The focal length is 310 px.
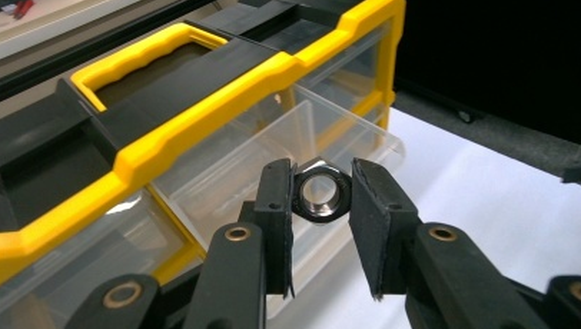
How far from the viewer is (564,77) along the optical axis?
3.111 feet

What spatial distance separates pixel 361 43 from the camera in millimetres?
255

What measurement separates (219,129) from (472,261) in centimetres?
18.3

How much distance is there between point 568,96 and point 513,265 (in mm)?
896

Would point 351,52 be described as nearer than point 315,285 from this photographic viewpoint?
Yes

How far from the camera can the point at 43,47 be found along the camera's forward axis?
3.259 feet

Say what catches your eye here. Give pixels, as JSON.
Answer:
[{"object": "steel hex nut", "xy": [318, 190]}, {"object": "clear drawer", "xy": [272, 158]}]

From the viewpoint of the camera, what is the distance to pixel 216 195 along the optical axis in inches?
7.88

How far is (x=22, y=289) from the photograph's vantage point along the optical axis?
15.3 cm

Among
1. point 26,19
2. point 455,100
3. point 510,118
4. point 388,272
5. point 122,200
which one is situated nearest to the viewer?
point 388,272

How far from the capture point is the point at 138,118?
18.8 centimetres

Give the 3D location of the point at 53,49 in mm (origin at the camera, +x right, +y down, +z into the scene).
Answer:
(-782, -381, 1011)

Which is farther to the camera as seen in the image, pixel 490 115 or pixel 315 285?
pixel 490 115

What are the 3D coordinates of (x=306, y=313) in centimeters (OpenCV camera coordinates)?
(2.1, 19.1, 39.2)

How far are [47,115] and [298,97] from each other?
0.180 meters

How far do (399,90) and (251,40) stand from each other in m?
1.459

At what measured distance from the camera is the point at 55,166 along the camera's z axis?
0.601ft

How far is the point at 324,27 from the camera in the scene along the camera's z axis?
0.829 feet
